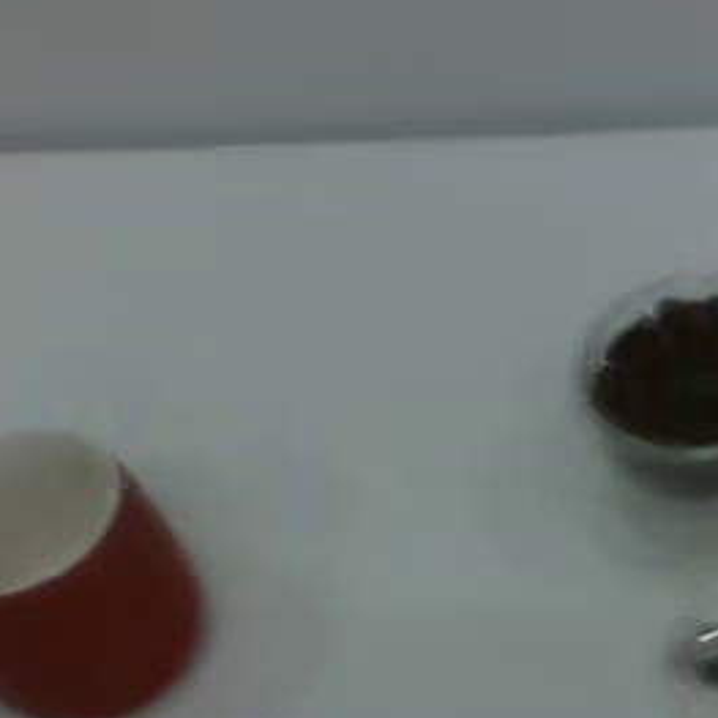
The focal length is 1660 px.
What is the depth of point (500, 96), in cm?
75.9
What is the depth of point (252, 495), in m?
0.671
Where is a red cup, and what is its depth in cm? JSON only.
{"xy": [53, 571], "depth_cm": 55.5}
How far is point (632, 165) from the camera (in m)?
0.739
